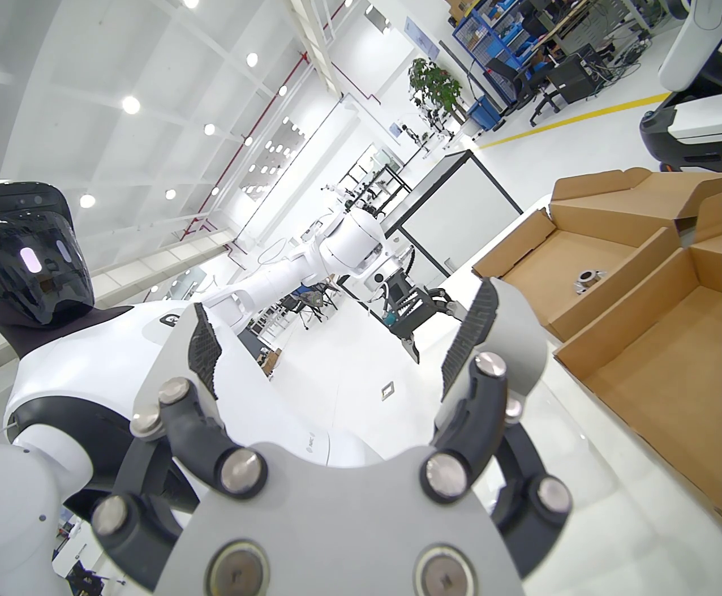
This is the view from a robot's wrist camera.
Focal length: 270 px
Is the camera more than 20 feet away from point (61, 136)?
No

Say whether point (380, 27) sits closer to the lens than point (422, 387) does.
No

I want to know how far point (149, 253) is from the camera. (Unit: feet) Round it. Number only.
17

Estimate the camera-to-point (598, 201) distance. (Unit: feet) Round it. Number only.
2

